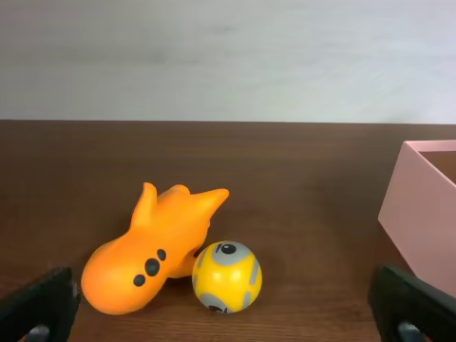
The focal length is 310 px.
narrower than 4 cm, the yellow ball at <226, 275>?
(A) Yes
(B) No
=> B
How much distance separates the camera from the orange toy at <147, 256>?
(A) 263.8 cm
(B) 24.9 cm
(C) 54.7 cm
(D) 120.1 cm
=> B
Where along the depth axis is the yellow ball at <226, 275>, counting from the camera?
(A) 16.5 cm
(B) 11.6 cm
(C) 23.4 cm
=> C
